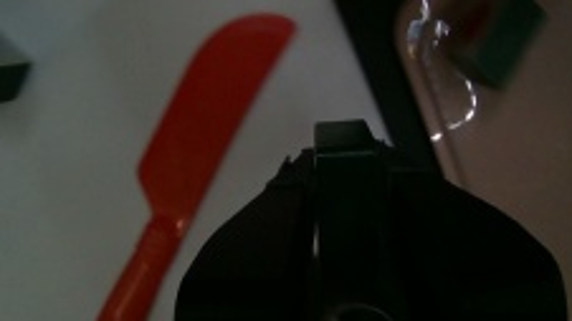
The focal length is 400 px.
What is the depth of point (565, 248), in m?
0.249
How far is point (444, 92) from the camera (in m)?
0.233
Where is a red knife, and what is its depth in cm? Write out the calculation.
Pixel: (191, 142)
Endpoints: (140, 166), (201, 197)
Apparent size = √((201 − 140)² + (197 − 166)²) = 68 px
Real size ≈ 3.8 cm
Distance from the camera = focal length × real size ÷ apparent size = 400 × 3.8 ÷ 68 = 22.4 cm
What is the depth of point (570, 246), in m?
0.249
